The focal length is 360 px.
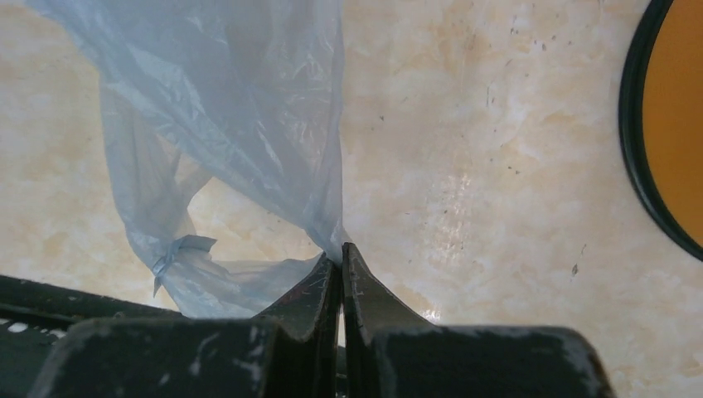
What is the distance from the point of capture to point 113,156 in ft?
0.77

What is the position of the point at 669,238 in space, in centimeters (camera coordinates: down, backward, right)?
(2.3, -22.4, 20.1)

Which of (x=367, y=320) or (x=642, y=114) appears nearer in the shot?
(x=367, y=320)

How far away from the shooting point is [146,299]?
0.25m

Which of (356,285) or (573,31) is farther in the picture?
(573,31)

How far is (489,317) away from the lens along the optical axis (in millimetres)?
238

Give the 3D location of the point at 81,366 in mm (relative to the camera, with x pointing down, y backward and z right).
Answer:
(14, -31, -23)

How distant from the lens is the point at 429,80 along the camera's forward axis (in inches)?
8.62

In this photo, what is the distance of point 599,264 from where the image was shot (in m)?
0.23

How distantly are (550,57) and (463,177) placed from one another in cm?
8.7

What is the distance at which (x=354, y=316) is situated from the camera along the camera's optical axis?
7.8 centimetres

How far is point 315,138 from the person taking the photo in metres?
0.22

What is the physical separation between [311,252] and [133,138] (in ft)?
0.44

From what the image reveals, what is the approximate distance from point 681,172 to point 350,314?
0.24 m

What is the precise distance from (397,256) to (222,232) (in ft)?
0.39

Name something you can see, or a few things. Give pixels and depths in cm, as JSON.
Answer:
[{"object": "bag", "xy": [240, 108], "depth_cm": 21.1}]

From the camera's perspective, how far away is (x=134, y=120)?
0.22 m
